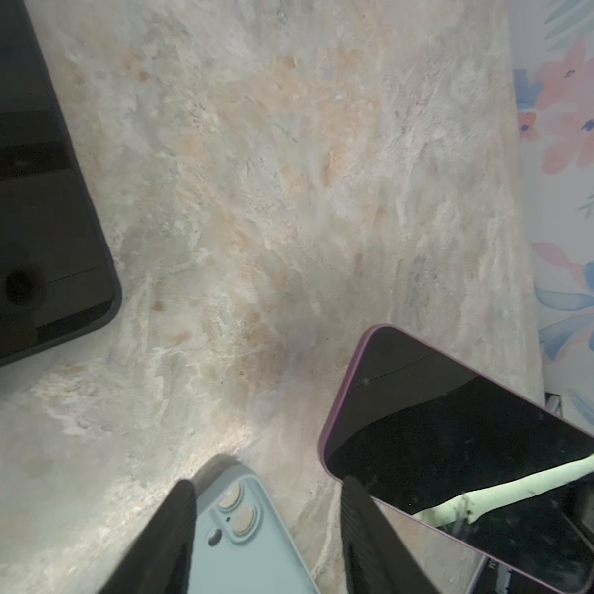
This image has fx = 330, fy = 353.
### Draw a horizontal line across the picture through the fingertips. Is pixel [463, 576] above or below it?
below

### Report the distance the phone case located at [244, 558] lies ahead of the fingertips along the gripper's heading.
approximately 42 mm

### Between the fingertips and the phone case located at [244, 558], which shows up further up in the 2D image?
the fingertips

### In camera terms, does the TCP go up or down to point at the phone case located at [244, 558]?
down

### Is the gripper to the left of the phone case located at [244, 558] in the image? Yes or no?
no

